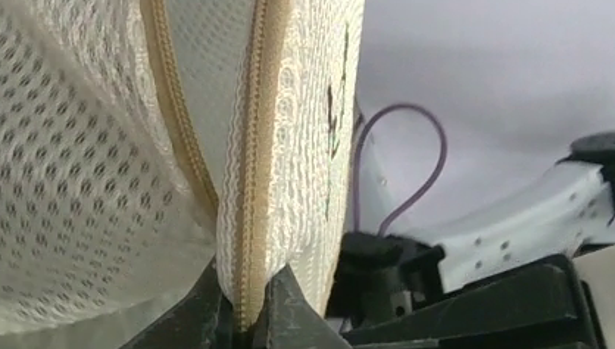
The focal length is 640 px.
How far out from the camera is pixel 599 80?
65.5 centimetres

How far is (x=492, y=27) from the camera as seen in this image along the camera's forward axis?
0.659 m

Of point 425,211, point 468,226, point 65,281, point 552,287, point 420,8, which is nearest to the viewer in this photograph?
point 65,281

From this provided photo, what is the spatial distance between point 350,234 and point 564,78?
30.6 cm

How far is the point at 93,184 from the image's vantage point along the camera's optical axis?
13.8cm

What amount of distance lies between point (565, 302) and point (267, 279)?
0.176 m

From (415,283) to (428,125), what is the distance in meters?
0.316

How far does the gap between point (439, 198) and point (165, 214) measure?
0.710 metres

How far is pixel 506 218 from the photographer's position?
53.4cm

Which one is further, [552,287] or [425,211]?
[425,211]

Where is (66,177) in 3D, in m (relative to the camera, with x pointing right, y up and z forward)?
(-0.053, -0.001, 0.138)

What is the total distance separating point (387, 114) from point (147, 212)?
25.73 inches

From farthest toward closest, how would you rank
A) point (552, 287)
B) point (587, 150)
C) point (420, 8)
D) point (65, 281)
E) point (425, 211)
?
point (425, 211) > point (420, 8) > point (587, 150) > point (552, 287) > point (65, 281)

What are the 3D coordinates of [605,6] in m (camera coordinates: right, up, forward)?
(0.282, 0.159, 0.612)

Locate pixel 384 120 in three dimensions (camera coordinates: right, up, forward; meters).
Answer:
(0.093, 0.066, 0.780)

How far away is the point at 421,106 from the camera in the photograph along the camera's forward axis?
74.6cm

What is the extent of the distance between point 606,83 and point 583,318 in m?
0.476

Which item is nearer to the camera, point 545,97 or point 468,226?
point 468,226

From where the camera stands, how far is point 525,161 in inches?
29.36

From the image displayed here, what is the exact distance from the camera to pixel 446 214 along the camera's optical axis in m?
0.835

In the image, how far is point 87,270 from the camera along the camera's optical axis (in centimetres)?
14.9

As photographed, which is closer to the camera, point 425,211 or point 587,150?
point 587,150

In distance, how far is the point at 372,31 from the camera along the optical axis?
704 millimetres
